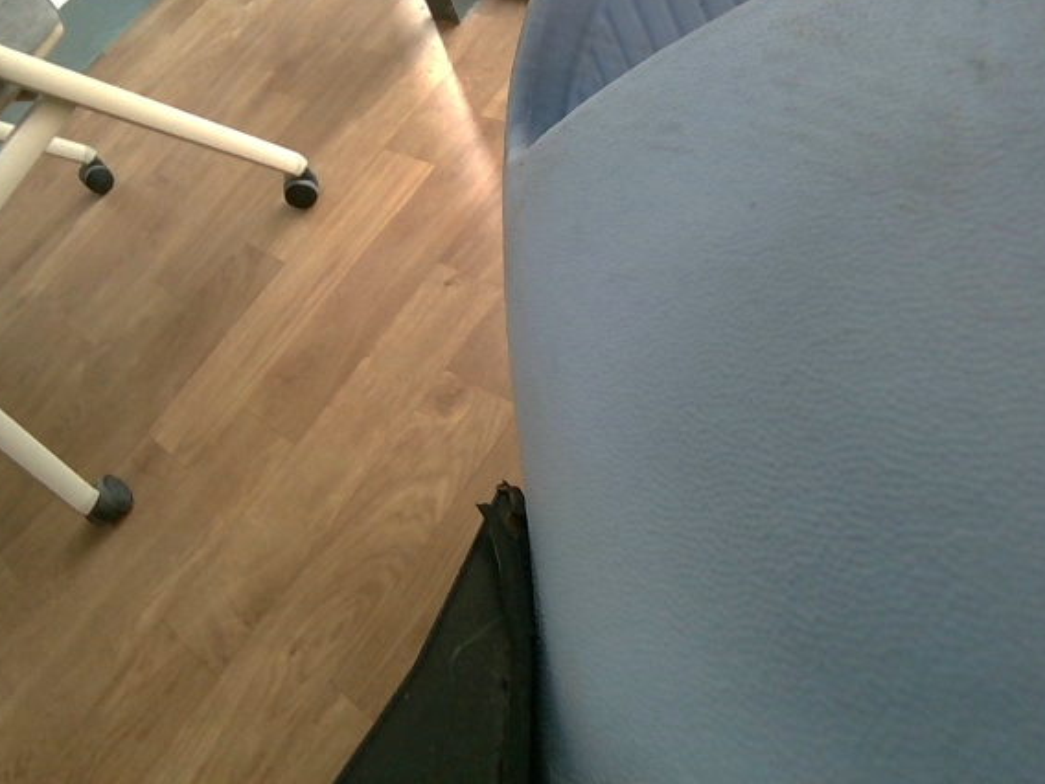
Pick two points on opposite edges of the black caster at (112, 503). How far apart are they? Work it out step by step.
Physical size ≈ 5.0 cm
Endpoints: (106, 524), (119, 480)
Size in the image = √((119 - 106)² + (524 - 480)²) = 46 px
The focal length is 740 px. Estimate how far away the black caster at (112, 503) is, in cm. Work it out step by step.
Distance from the camera = focal length · physical size / size in the image = 740 · 5.0 / 46 = 80.4 cm
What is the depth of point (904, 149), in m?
0.059
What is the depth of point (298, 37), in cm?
127.5
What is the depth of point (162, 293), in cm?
102.0
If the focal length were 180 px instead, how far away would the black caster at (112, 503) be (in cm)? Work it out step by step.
Distance from the camera = focal length · physical size / size in the image = 180 · 5.0 / 46 = 19.6 cm
